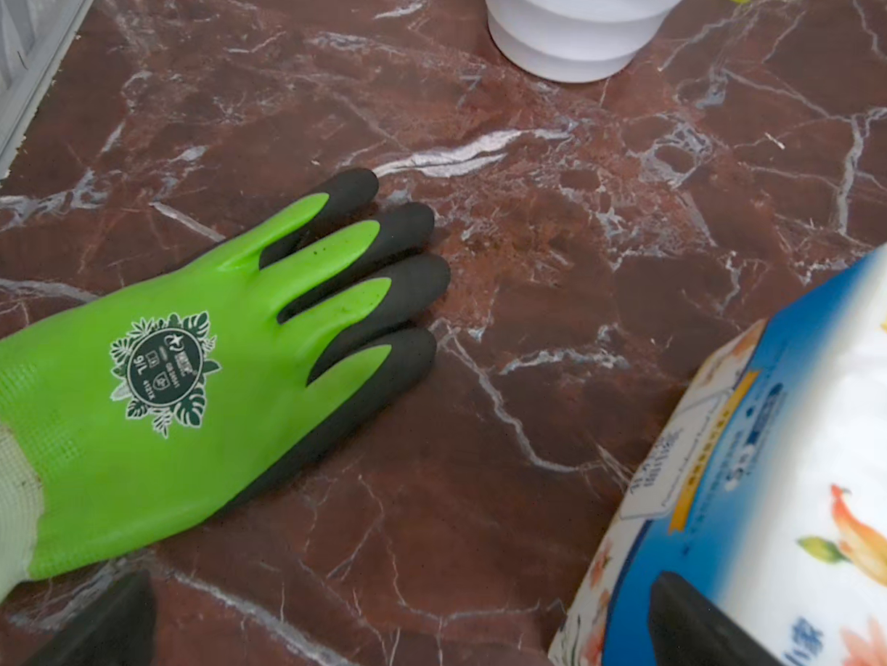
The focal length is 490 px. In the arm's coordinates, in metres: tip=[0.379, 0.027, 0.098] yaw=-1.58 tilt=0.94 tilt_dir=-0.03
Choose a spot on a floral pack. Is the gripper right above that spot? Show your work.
Floral pack: pixel (843, 479)
Going straight down, the gripper lands at: (399, 597)
Error right in the image ≈ 0.093 m
Error up in the image ≈ 0.021 m
Image right, in the arm's axes = (cos(yaw), sin(yaw)) = (cos(-1.58), sin(-1.58)) = (-0.009, -1.000)
Image up, in the arm's axes = (-sin(yaw), cos(yaw)) = (1.000, -0.009)
Move = error right · image right + error up · image up = 0.093 · (-0.009, -1.000) + 0.021 · (1.000, -0.009) = (0.020, -0.093) m
Goal = tip + move = (0.379, 0.027) + (0.020, -0.093) = (0.399, -0.066) m
Distance to move = √(0.020² + (-0.093)²) = 0.095 m
Lined up (within 0.02 m)? 0.095 ≥ 0.02, so no
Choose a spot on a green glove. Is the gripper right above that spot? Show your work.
Green glove: pixel (134, 382)
Going straight down, the gripper lands at: (399, 597)
Error right in the image ≈ -0.099 m
Error up in the image ≈ 0.067 m
Image right, in the arm's axes = (cos(yaw), sin(yaw)) = (cos(-1.58), sin(-1.58)) = (-0.009, -1.000)
Image up, in the arm's axes = (-sin(yaw), cos(yaw)) = (1.000, -0.009)
Move = error right · image right + error up · image up = -0.099 · (-0.009, -1.000) + 0.067 · (1.000, -0.009) = (0.068, 0.098) m
Goal = tip + move = (0.379, 0.027) + (0.068, 0.098) = (0.447, 0.125) m
Distance to move = √(0.068² + 0.098²) = 0.119 m
Lined up (within 0.02 m)? 0.119 ≥ 0.02, so no
